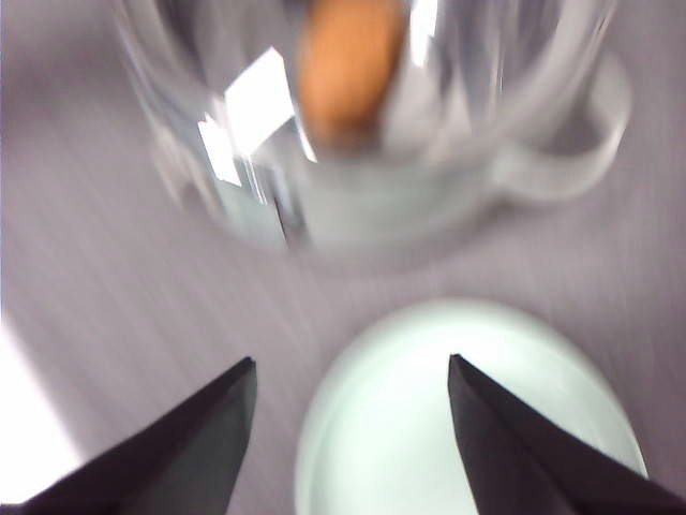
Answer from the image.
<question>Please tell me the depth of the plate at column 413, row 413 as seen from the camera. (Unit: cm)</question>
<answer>31 cm.</answer>
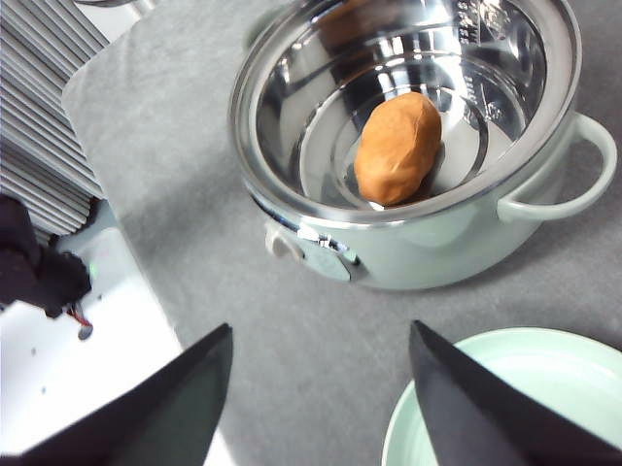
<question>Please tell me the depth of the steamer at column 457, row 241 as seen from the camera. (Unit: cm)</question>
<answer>28 cm.</answer>
